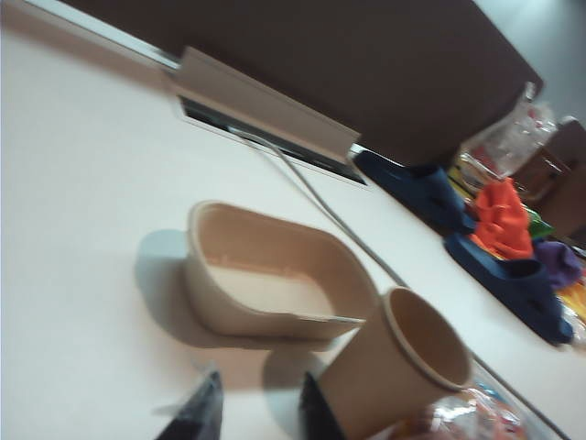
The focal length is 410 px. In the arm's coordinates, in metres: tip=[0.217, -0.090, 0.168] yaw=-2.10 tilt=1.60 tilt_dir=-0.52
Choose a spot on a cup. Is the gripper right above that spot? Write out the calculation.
Cup: at (406, 359)
Going straight down, the gripper lands: below the image
Error right in the image ≈ 0.114 m
Error up in the image ≈ 0.112 m
Image right, in the arm's axes = (cos(yaw), sin(yaw)) = (cos(-2.10), sin(-2.10)) = (-0.505, -0.863)
Image up, in the arm's axes = (-sin(yaw), cos(yaw)) = (0.863, -0.505)
Move = error right · image right + error up · image up = 0.114 · (-0.505, -0.863) + 0.112 · (0.863, -0.505) = (0.039, -0.155) m
New position = tip + move = (0.217, -0.090) + (0.039, -0.155) = (0.256, -0.245) m
Length of the move = √(0.039² + (-0.155)²) = 0.160 m
Lined up (within 0.02 m)? 0.160 ≥ 0.02, so no
